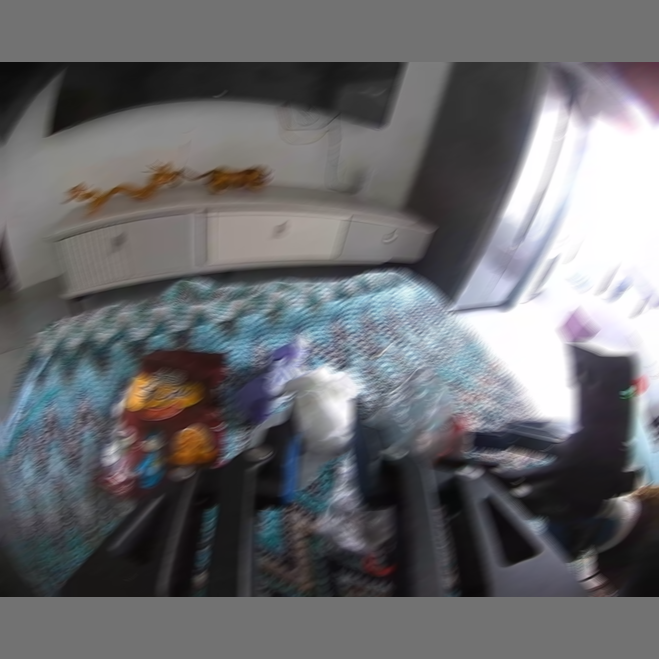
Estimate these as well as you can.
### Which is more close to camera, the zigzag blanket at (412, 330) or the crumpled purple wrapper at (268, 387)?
crumpled purple wrapper

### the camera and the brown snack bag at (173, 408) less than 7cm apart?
no

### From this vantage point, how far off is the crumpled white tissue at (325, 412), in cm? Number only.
10.4

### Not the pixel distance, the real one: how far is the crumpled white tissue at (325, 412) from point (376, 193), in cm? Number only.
151.0

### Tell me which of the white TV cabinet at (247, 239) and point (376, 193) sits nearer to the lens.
white TV cabinet at (247, 239)

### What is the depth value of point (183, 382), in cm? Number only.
17.0

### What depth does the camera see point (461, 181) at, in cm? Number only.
101.9

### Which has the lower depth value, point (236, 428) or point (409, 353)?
point (236, 428)

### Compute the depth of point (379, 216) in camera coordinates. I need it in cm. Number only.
106.6

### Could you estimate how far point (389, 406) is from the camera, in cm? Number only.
20.5

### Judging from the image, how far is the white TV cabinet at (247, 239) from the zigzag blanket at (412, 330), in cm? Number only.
80.6

